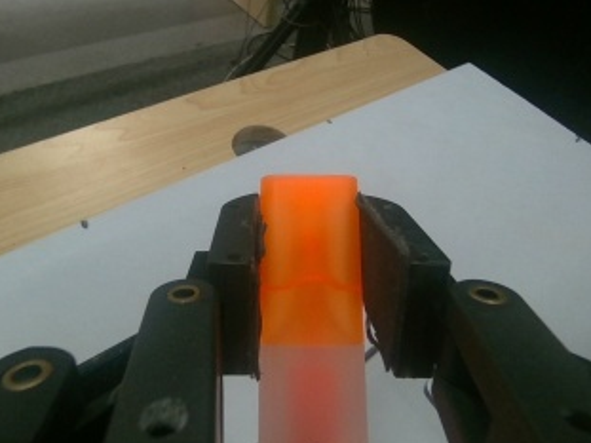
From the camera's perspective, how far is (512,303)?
7.2 cm

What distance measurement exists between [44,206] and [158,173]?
0.261 feet

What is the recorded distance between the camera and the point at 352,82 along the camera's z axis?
1.370 feet

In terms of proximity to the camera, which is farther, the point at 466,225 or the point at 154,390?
the point at 466,225

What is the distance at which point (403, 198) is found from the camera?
0.994ft

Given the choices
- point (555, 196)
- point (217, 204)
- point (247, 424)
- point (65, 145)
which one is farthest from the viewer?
point (555, 196)

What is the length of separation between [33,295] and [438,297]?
0.691 ft

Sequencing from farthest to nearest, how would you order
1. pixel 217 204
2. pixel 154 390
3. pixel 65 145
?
1. pixel 65 145
2. pixel 217 204
3. pixel 154 390

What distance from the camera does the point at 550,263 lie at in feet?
0.960

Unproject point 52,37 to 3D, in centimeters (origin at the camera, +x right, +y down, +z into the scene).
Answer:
(-89.9, -68.2, 145.9)

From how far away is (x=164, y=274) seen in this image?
230mm

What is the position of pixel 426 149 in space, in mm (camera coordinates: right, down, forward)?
(105, -58, 342)

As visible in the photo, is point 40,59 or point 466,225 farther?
point 40,59

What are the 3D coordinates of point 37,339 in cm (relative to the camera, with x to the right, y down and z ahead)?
(-12.8, 5.9, 19.5)

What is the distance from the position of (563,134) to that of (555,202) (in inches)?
3.79

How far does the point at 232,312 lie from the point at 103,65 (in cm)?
159.6

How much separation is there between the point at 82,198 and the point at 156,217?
6.5 cm

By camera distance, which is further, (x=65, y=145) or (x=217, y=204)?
(x=65, y=145)

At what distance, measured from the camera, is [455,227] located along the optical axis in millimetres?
296

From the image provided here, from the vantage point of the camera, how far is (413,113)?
1.211ft

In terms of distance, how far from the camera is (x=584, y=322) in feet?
0.878

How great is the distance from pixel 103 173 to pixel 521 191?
317mm

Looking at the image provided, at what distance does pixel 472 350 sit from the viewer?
0.065m
